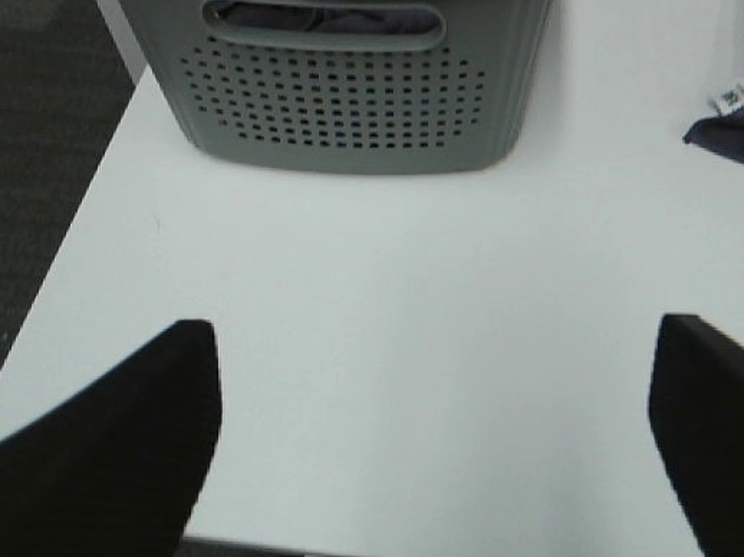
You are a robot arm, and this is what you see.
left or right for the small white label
Right.
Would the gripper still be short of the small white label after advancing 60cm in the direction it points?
No.
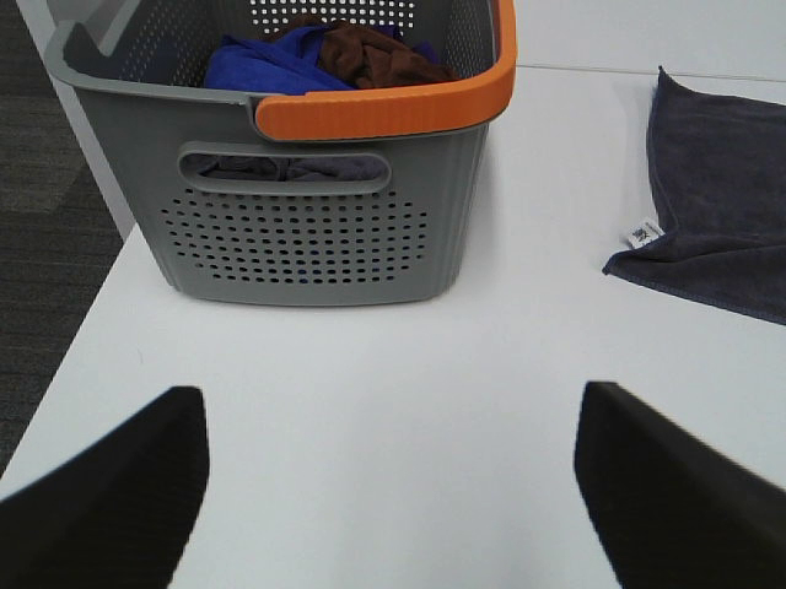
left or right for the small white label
Right.
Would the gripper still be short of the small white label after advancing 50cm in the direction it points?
No.
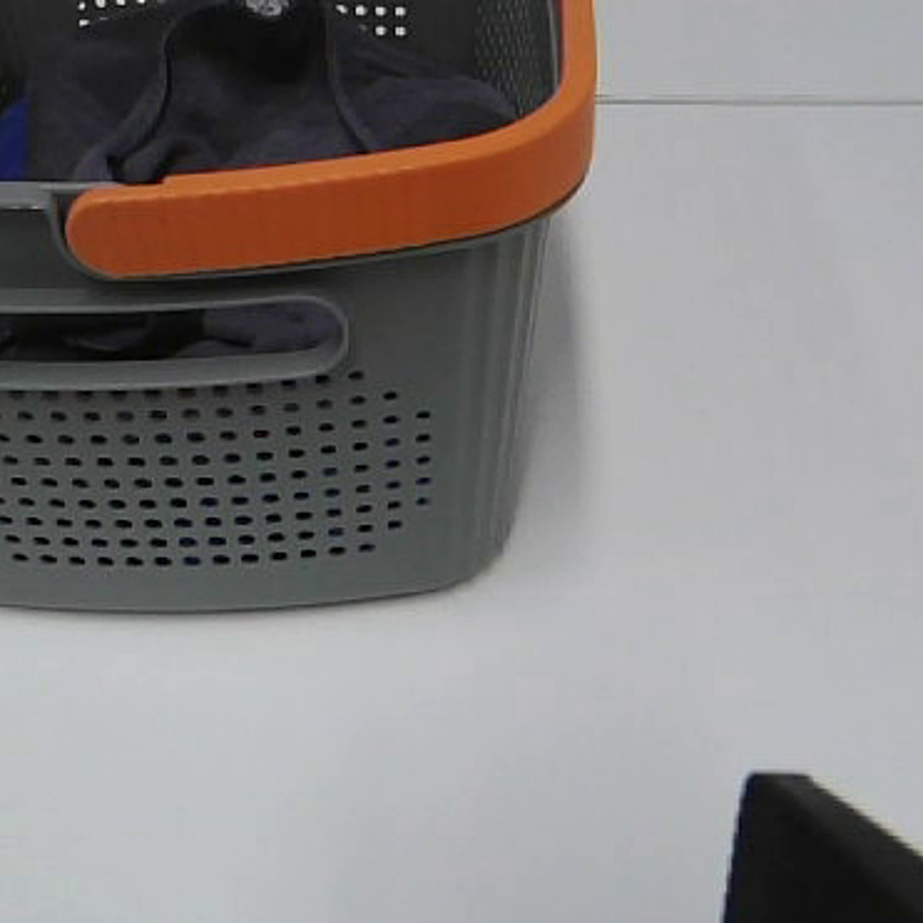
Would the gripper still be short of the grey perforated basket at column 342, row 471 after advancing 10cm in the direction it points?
Yes.
